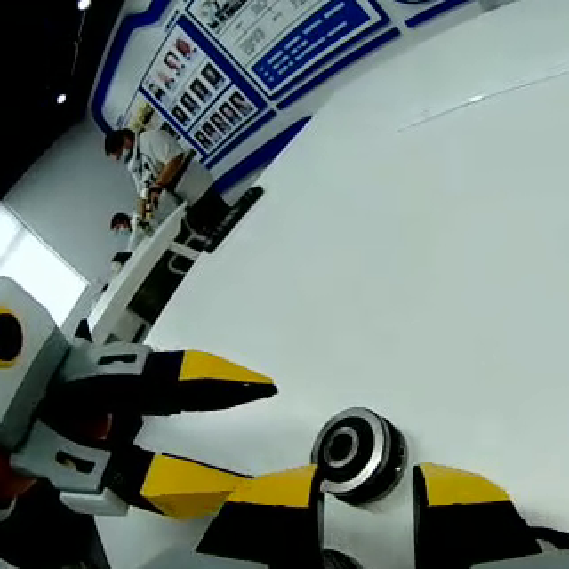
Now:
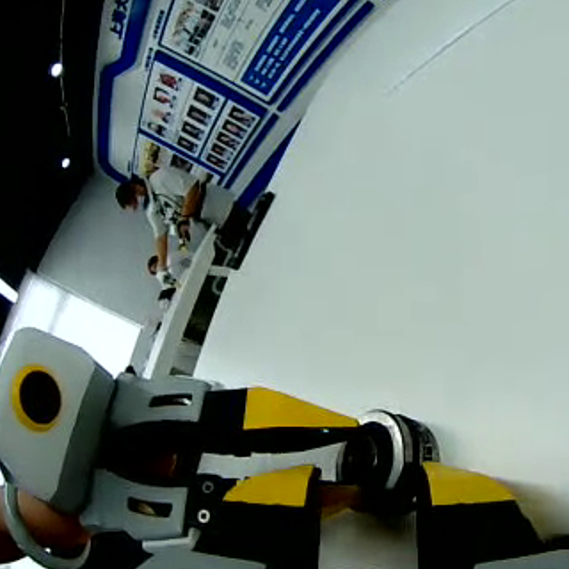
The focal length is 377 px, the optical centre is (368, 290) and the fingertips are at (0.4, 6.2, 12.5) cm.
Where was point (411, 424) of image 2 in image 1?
[390, 426]
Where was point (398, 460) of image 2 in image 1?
[376, 456]
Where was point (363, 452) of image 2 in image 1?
[342, 445]
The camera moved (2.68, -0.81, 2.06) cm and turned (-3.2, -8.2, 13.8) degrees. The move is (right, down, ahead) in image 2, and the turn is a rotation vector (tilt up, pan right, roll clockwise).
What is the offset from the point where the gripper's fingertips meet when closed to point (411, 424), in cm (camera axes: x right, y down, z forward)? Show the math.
Same point in image 1: (390, 426)
Lens distortion: small
Corrected for the turn = (390, 426) rotated by (3.2, 8.2, -13.8) degrees = (473, 390)
Disparity in x = 473 − 411 = 62 px
Pixels from centre = 473 − 368 = 105 px
Depth = (focal length × move right − pixels from centre × move ahead) ÷ disparity = (377 × 2.68 − 105 × 2.06) ÷ 62 = (1010.36 − 216.3) ÷ 62 = 794.06 ÷ 62 = 12.8 cm
Right of the camera ≈ 1.6 cm
Down from the camera ≈ 4.8 cm
From the fingertips = (right, down, depth) − fingertips = (1.6, 4.8, 12.8) − (0.4, 6.2, 12.5) = (1.2, -1.4, 0.3) cm
Between the fingers? maybe
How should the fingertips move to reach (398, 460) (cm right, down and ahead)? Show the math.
Same point in image 1: (376, 456)
Lens distortion: large, but it mostly cancels out here
Corrected for the turn = (376, 456) rotated by (3.2, 8.2, -13.8) degrees = (466, 422)
Disparity in x = 466 − 398 = 68 px
Pixels from centre = 466 − 368 = 98 px
Depth = (focal length × move right − pixels from centre × move ahead) ÷ disparity = (377 × 2.68 − 98 × 2.06) ÷ 68 = (1010.36 − 201.88) ÷ 68 = 808.48 ÷ 68 = 11.9 cm
Right of the camera ≈ 1.0 cm
Down from the camera ≈ 5.8 cm
From the fingertips = (right, down, depth) − fingertips = (1.0, 5.8, 11.9) − (0.4, 6.2, 12.5) = (0.6, -0.4, -0.6) cm
Between the fingers? yes
